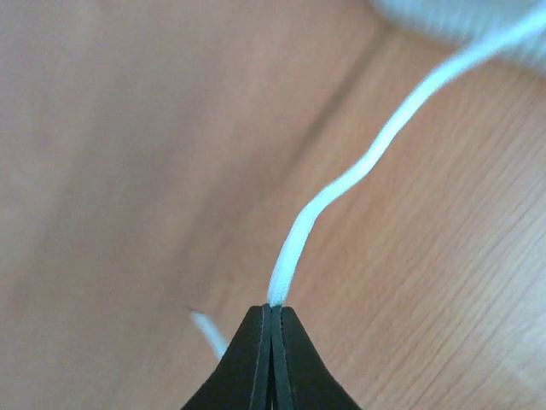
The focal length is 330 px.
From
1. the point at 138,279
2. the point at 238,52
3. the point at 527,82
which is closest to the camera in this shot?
the point at 527,82

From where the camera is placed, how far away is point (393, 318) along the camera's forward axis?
6.41 inches

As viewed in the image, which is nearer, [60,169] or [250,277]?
[250,277]

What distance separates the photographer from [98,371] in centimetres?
22.2

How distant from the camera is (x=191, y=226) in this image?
7.64 inches

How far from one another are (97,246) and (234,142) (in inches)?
4.56

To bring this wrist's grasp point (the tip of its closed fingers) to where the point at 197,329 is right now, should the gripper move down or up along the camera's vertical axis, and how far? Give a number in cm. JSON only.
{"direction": "down", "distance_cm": 3.8}

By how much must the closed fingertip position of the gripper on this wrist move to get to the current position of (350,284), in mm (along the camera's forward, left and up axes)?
(73, -40, -5)

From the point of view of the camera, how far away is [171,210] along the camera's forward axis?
19.8 centimetres

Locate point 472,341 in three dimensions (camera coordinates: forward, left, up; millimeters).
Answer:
(153, -94, -62)

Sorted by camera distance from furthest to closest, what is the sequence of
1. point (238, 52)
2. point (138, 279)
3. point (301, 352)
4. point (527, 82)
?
point (138, 279) > point (238, 52) > point (527, 82) > point (301, 352)

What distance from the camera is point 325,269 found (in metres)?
0.172

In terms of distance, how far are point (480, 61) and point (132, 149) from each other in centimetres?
18.8

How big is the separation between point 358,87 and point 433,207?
67mm

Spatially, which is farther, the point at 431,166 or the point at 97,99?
the point at 97,99

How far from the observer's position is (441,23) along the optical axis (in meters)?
0.149

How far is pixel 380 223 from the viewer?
0.162 meters

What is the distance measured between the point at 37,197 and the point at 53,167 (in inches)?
1.02

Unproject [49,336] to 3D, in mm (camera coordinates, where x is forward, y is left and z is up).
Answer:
(234, 156, -92)

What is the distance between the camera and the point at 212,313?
19.3 cm

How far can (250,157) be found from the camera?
0.592 feet

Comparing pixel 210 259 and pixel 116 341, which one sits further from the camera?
pixel 116 341

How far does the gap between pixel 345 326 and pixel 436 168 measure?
0.089m

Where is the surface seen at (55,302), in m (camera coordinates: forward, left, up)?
(0.230, 0.149, -0.067)

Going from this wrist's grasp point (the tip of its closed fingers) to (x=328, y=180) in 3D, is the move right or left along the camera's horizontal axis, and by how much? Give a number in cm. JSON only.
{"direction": "right", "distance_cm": 2.9}

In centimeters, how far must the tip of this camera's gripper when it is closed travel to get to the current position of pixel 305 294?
8.3

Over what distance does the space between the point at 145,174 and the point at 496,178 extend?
0.604 feet
